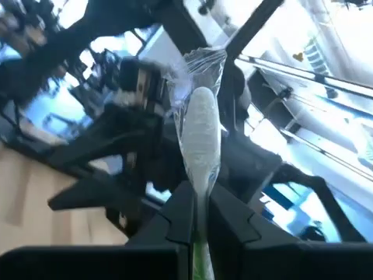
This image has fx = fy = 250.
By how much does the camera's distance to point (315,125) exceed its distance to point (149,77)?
around 4.34 metres
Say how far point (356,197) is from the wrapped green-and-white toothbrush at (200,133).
around 5.18 metres
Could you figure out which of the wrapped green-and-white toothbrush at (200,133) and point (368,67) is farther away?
point (368,67)
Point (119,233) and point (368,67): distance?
around 3.58 metres
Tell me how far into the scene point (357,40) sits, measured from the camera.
around 2.88 metres
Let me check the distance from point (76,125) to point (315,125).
around 3.95 metres
